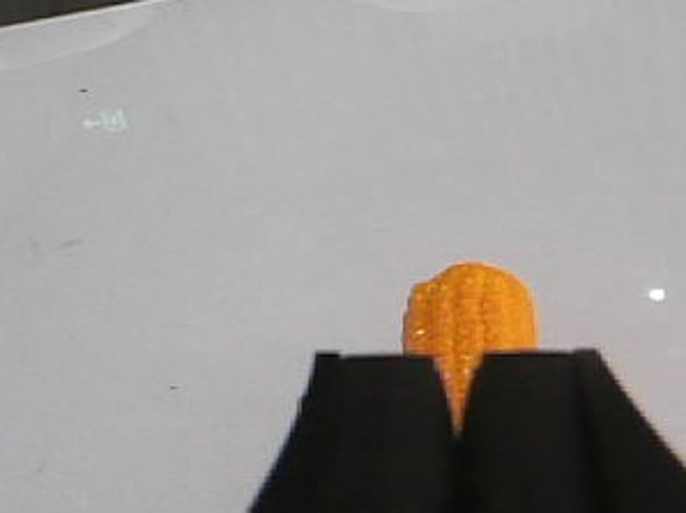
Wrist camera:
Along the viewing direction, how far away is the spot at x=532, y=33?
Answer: 68.3 centimetres
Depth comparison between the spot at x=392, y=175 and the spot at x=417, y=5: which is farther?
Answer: the spot at x=417, y=5
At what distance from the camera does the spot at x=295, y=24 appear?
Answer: 80.1 centimetres
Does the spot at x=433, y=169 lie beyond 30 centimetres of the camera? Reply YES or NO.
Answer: YES
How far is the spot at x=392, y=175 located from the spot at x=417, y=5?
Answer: 25.0 centimetres
